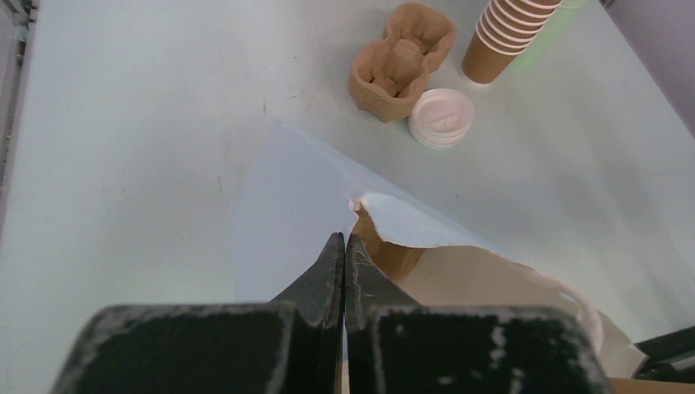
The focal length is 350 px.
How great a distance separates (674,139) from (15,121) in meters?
1.08

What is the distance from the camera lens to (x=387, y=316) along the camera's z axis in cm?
3.3

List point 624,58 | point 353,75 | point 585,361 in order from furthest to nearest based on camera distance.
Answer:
point 624,58
point 353,75
point 585,361

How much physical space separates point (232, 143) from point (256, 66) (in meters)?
0.15

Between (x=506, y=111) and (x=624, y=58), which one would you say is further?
(x=624, y=58)

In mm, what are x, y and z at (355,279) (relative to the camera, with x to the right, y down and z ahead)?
(2, 21, 93)

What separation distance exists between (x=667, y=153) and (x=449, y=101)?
0.44 meters

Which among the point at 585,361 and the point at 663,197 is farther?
the point at 663,197

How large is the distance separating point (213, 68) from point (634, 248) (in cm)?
71.3

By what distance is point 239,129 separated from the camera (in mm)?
514

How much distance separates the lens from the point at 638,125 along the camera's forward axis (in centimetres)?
65.3

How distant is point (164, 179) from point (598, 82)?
2.609ft

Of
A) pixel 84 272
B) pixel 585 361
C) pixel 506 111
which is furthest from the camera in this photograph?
pixel 506 111

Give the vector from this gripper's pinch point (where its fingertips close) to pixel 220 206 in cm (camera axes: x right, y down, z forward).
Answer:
(-16.8, -0.7, 31.1)

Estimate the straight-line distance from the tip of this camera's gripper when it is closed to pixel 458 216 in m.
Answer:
0.40

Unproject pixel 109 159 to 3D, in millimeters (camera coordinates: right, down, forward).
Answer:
(-319, -51, 464)

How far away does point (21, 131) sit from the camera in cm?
46.1

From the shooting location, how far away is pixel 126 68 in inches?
20.73

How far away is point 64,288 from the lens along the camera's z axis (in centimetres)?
39.3

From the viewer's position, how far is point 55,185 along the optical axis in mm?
438

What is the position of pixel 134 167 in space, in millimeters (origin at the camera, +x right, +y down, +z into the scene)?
(-286, -40, 464)

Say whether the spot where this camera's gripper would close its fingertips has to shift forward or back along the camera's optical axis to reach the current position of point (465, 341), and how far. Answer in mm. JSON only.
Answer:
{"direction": "back", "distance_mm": 118}

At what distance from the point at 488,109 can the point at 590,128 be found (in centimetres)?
19.7

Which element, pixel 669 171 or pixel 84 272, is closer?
pixel 84 272

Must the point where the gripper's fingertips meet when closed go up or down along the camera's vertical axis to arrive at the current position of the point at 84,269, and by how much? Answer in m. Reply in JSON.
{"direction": "down", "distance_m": 0.065}

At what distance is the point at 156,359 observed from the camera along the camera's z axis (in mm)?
30

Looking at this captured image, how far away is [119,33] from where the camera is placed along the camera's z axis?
551mm
